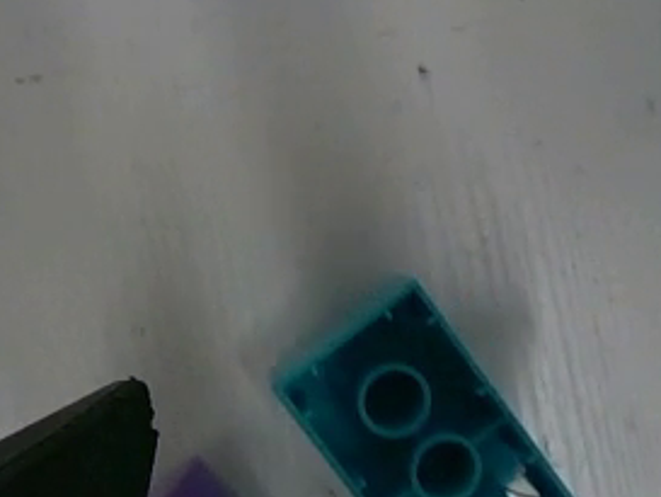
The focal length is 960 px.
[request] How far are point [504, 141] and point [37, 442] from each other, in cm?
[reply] 11.0 cm
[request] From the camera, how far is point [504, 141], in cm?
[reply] 19.2 cm
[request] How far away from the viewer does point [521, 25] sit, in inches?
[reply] 7.5 in
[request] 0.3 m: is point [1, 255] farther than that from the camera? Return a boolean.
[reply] false
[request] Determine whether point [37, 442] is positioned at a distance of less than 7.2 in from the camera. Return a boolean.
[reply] true
